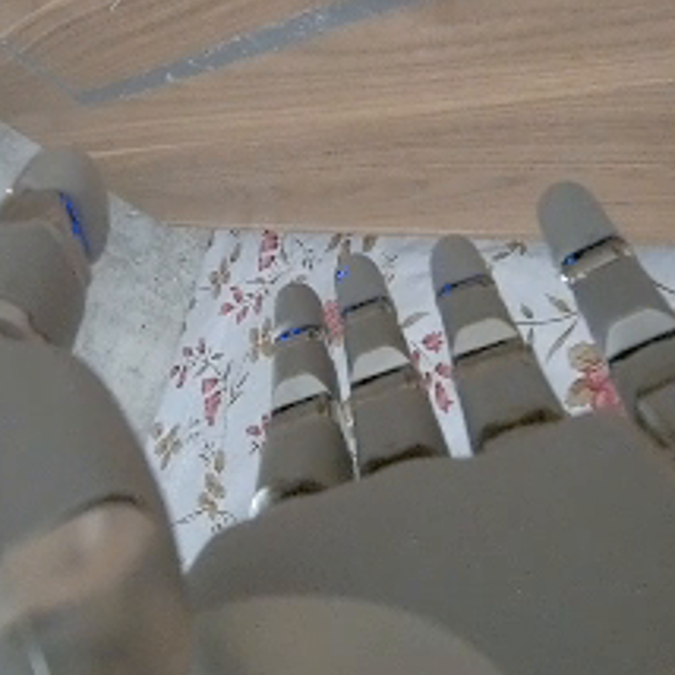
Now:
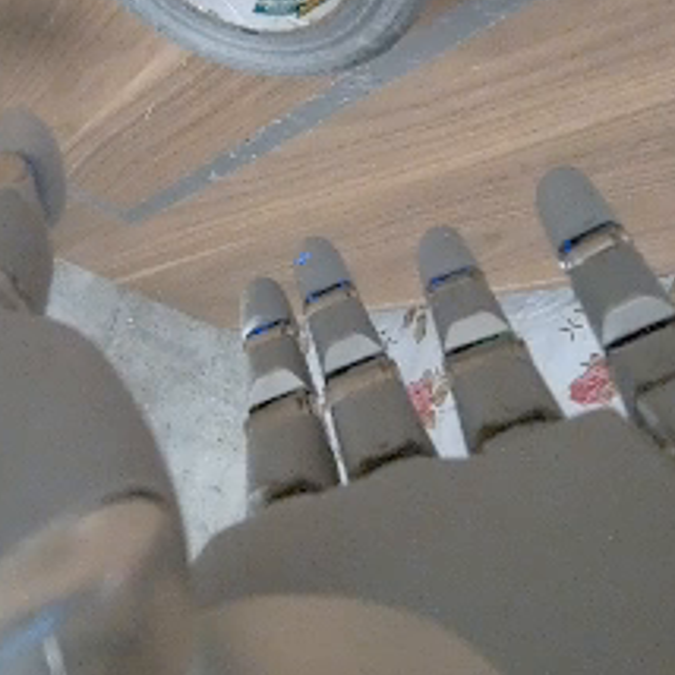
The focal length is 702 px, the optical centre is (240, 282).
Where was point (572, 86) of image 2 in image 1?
[502, 65]
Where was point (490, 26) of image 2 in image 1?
out of view
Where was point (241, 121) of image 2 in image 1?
[203, 32]
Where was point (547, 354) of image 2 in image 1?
hidden
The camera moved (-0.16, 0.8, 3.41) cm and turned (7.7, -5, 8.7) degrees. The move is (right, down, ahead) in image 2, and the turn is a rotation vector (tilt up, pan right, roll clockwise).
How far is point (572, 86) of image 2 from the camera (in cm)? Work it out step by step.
Same point in image 1: (502, 65)
Lens distortion: small, but non-square pixels can throw off triangulation
Estimated depth ≈ 33.0 cm
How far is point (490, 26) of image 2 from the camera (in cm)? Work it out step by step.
Same point in image 1: out of view, so can't triangulate
Estimated depth ≈ 31.0 cm
